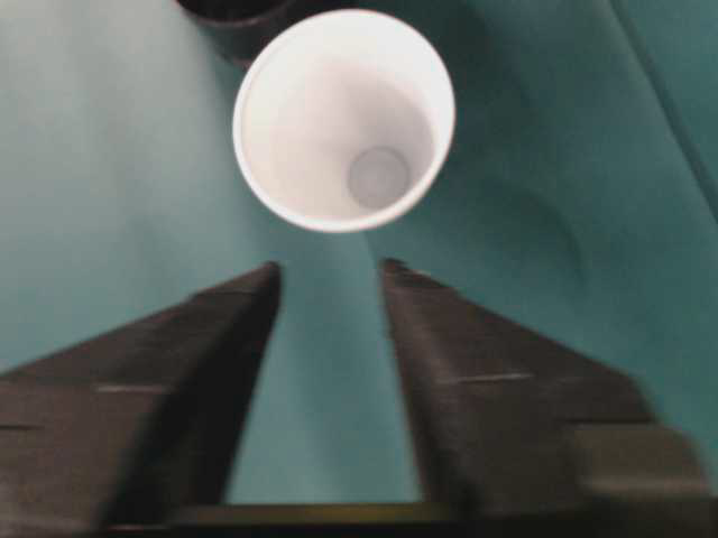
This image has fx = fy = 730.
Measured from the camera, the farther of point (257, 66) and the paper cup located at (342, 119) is the paper cup located at (342, 119).
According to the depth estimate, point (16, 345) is 351 millimeters from the camera.
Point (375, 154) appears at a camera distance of 329 millimeters.
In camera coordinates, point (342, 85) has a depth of 296 millimeters.
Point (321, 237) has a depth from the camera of 329 millimeters.
